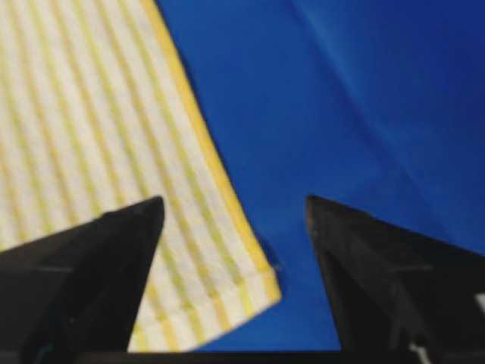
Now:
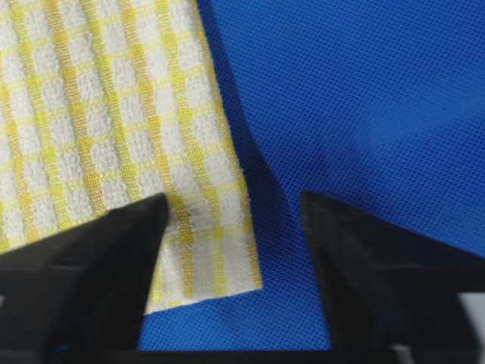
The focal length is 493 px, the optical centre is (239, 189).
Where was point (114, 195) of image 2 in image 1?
out of view
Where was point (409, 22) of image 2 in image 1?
hidden
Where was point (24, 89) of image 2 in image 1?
out of view
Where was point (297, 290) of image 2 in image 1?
out of view
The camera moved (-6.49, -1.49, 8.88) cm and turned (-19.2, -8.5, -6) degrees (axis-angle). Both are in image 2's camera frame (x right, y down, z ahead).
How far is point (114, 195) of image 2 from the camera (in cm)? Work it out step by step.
Same point in image 1: out of view, so can't triangulate
Estimated depth ≈ 16.8 cm
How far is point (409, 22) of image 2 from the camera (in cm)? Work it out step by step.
Same point in image 1: hidden, so can't triangulate
Estimated depth ≈ 16.0 cm
